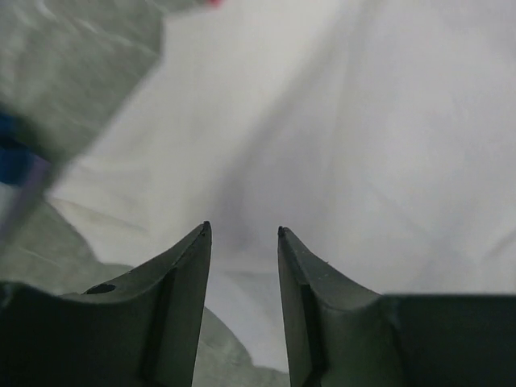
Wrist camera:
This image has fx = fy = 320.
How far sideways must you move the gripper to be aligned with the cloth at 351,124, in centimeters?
7.8 centimeters to the right
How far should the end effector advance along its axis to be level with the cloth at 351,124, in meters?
0.117 meters
